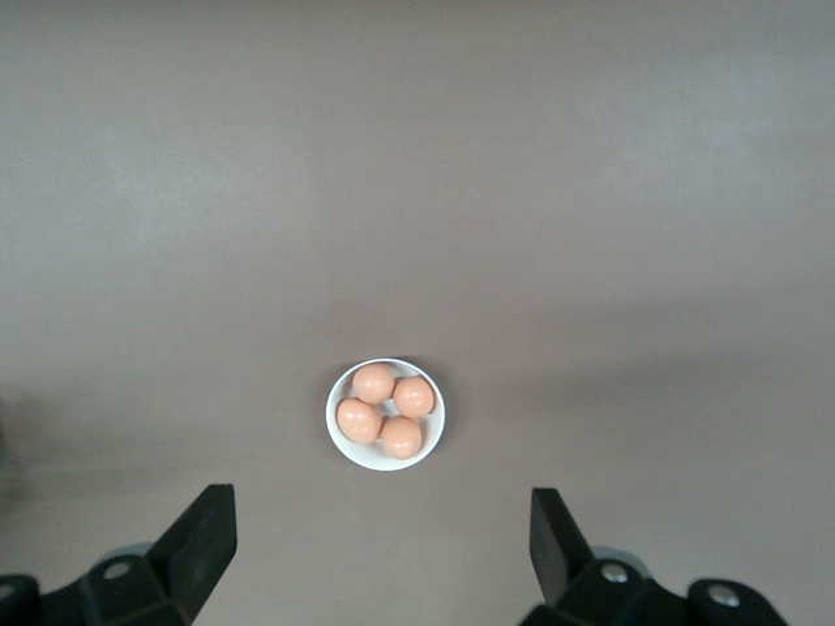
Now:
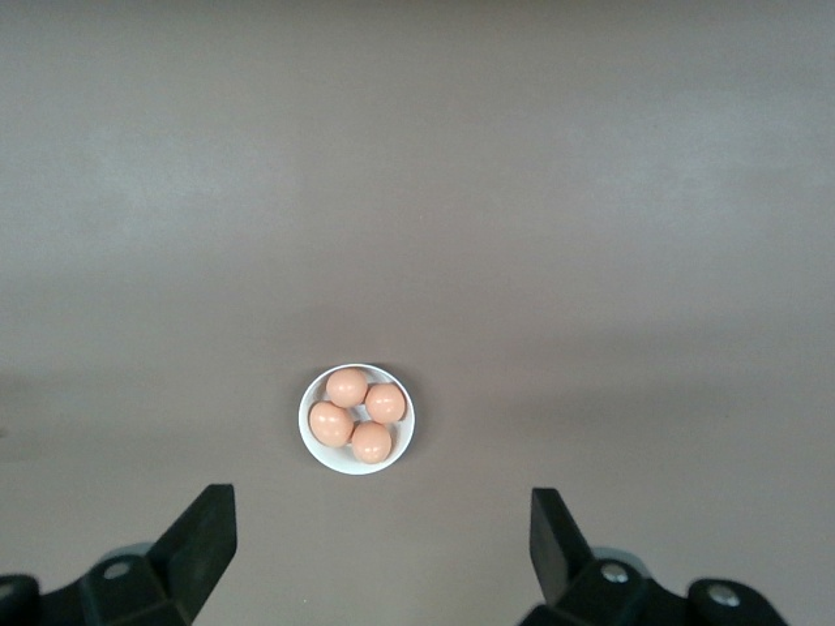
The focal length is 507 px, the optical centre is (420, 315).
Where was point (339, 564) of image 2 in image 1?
[374, 561]
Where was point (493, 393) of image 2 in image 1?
[523, 381]
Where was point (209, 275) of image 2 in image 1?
[226, 276]
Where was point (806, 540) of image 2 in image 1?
out of view
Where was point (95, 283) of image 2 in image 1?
[112, 290]
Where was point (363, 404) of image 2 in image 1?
[391, 399]
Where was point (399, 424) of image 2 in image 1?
[429, 417]
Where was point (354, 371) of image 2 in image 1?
[380, 366]
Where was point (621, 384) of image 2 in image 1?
[655, 365]
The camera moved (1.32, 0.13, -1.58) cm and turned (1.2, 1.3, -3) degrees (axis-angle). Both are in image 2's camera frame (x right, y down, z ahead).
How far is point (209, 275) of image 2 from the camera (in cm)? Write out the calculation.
In image 1: (226, 276)
Lens distortion: small
Without the rotation = (226, 276) rotated by (-1.2, -1.3, 3) degrees = (215, 276)
Disparity in x = 215 - 209 = 6 px, too small to triangulate
Depth by eye ≈ 53.7 cm
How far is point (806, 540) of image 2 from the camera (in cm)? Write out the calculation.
In image 1: out of view, so can't triangulate
Depth by eye ≈ 60.0 cm
